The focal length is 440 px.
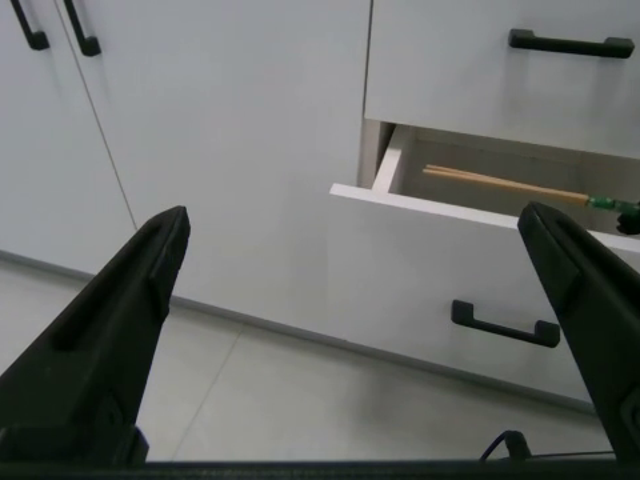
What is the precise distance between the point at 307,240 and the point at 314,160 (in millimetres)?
136

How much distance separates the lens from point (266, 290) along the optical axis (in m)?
0.74

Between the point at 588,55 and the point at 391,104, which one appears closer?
the point at 588,55

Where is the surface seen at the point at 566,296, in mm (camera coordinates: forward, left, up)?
(106, -61, -14)

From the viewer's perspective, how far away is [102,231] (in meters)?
0.77

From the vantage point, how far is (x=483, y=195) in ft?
2.19

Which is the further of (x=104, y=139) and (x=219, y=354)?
(x=219, y=354)

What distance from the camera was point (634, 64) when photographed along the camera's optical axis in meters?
0.40

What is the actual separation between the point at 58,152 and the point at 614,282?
0.77m

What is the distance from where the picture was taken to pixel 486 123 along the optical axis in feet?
1.54

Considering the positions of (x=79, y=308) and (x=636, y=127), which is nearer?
(x=79, y=308)

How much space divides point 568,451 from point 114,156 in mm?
876

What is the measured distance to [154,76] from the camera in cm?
54.9

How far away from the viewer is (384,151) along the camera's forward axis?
0.56 metres

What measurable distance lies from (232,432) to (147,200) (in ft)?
1.39

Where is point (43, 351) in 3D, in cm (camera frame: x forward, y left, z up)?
(7.8, 4.9, -2.0)

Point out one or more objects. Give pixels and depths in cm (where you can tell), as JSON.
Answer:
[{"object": "drawer", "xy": [436, 219], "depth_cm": 38.3}, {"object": "chopsticks", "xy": [502, 183]}]

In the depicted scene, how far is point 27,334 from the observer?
88.6cm
